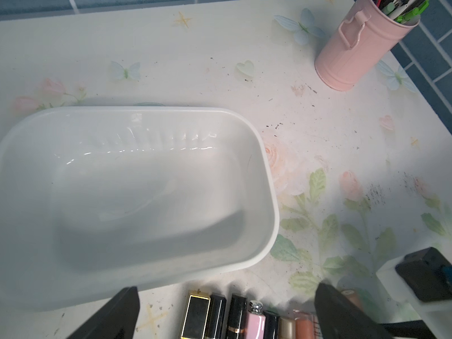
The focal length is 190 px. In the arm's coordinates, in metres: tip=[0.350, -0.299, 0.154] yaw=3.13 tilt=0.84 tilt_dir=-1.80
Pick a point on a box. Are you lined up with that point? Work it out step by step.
Box: pixel (266, 176)
Where the gripper would land if lowered straight down: (199, 269)
Gap right in the picture ≈ 0.063 m
Gap up in the picture ≈ 0.090 m
Picture right, in the arm's axes = (cos(yaw), sin(yaw)) = (cos(3.13), sin(3.13)) = (-1.000, 0.012)
Picture up, in the arm's axes = (-sin(yaw), cos(yaw)) = (-0.012, -1.000)
Move = gap right × picture right + gap up × picture up = 0.063 × (-1.000, 0.012) + 0.090 × (-0.012, -1.000) = (-0.064, -0.089) m
New position = tip + move = (0.350, -0.299) + (-0.064, -0.089) = (0.286, -0.388) m
Distance to move = √((-0.064)² + (-0.089)²) = 0.110 m
Lined up (within 0.02 m)? 0.110 ≥ 0.02, so no
